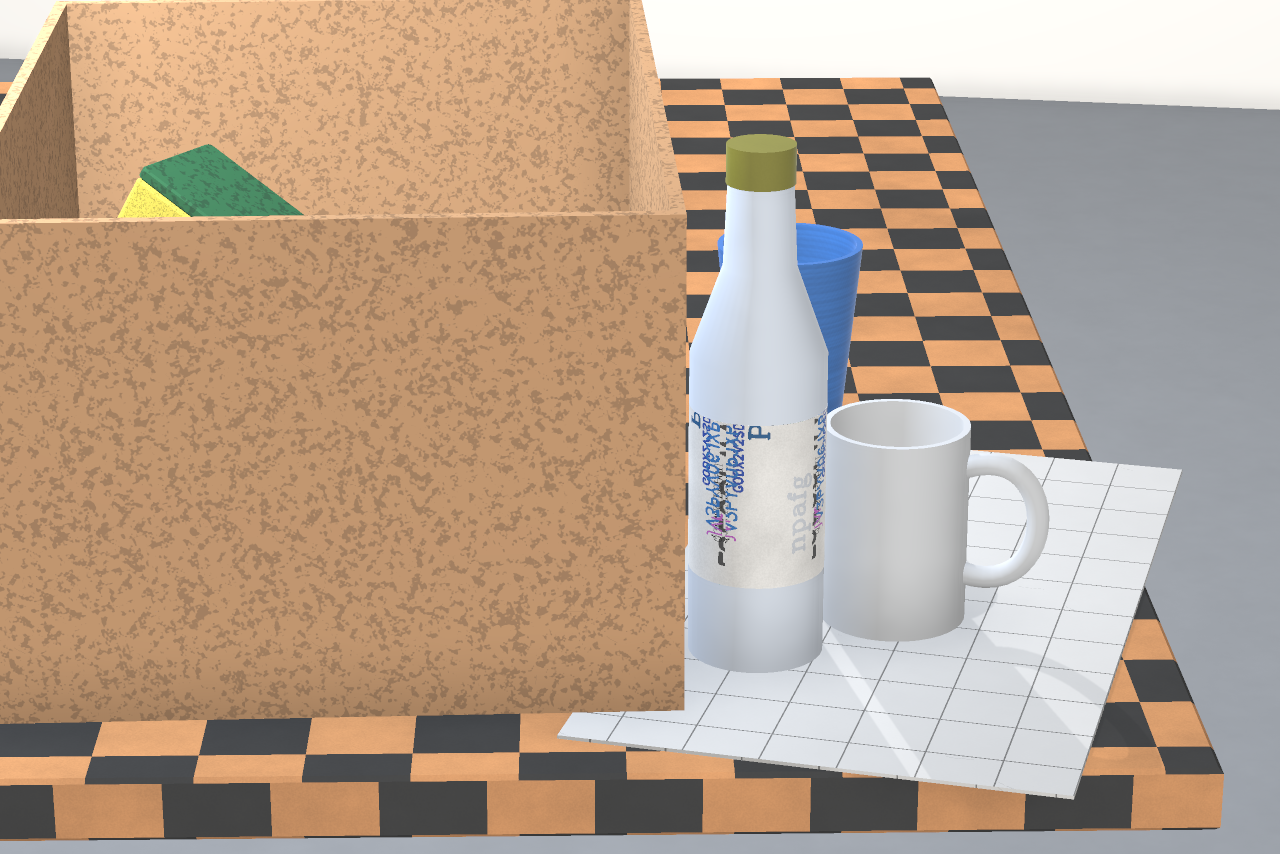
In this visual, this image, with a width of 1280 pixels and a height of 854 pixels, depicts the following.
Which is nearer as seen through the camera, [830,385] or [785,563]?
[785,563]

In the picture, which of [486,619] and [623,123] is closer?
[486,619]

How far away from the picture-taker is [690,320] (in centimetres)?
191.9

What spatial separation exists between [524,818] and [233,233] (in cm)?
26.7

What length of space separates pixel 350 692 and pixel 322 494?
0.091 m

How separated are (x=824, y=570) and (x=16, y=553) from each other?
363 mm

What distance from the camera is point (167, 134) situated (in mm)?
1723

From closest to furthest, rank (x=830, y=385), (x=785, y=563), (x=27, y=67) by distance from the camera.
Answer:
(x=785, y=563) < (x=27, y=67) < (x=830, y=385)

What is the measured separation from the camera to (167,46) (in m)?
1.707

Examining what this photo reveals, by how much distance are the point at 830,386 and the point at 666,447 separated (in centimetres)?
32.4

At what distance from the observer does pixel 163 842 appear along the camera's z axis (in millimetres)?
2664

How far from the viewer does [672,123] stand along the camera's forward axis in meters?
2.333

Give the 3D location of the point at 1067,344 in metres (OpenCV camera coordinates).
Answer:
(0.494, -0.095, 3.835)

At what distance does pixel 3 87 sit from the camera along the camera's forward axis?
7.970 feet

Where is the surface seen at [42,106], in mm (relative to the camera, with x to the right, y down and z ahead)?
(-288, -154, 1599)

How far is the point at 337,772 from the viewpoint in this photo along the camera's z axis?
1363 millimetres

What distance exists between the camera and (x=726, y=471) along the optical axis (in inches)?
56.03
